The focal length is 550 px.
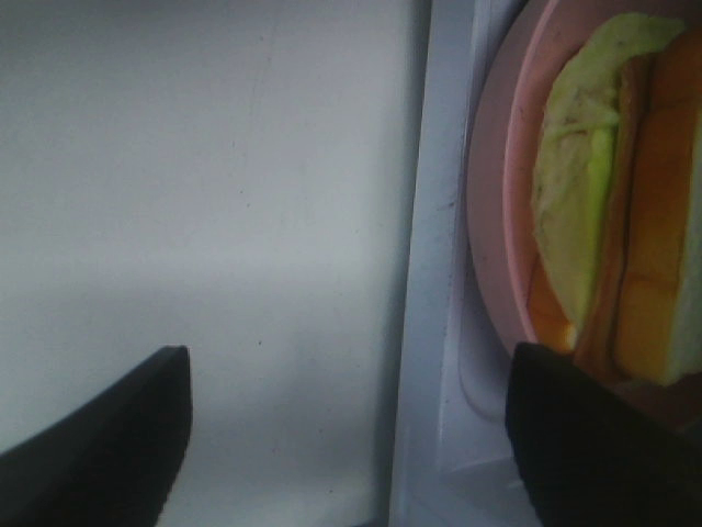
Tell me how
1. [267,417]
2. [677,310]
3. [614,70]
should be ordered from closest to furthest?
[677,310], [614,70], [267,417]

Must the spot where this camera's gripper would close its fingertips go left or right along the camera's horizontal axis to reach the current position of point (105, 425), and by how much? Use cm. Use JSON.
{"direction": "left", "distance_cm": 3.7}

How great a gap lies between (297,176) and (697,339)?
0.161 m

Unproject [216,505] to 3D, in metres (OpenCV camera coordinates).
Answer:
(-0.055, 0.108, 0.227)

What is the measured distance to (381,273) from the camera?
25.9cm

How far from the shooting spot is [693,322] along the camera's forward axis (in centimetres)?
19.2

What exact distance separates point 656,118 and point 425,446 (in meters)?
0.152

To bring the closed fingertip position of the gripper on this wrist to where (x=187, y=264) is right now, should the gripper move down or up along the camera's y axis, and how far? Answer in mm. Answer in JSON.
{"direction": "up", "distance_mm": 23}

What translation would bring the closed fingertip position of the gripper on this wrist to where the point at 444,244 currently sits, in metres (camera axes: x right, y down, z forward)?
(0.037, -0.030, 0.098)

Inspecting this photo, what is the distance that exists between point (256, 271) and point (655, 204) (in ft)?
0.502

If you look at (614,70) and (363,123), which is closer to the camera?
(614,70)

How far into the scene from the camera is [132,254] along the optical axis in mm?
202

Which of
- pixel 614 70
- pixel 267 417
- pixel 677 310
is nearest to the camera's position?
pixel 677 310

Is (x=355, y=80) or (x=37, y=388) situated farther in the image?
(x=355, y=80)

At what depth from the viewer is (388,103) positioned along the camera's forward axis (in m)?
0.252

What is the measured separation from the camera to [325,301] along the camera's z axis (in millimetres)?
245

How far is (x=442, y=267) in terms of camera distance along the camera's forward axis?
219mm

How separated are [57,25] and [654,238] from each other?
0.218 m

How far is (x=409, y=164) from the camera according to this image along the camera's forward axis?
26.1cm

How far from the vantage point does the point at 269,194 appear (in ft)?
0.745

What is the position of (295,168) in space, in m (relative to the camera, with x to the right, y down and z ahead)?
(-0.023, -0.031, 0.232)

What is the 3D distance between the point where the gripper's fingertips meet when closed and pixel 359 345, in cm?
13.6

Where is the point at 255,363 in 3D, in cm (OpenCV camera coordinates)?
(-4.0, 5.1, 23.0)

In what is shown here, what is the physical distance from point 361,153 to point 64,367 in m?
0.145

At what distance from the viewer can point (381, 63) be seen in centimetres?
24.9

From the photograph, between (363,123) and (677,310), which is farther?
(363,123)

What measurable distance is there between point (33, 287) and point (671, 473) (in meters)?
0.189
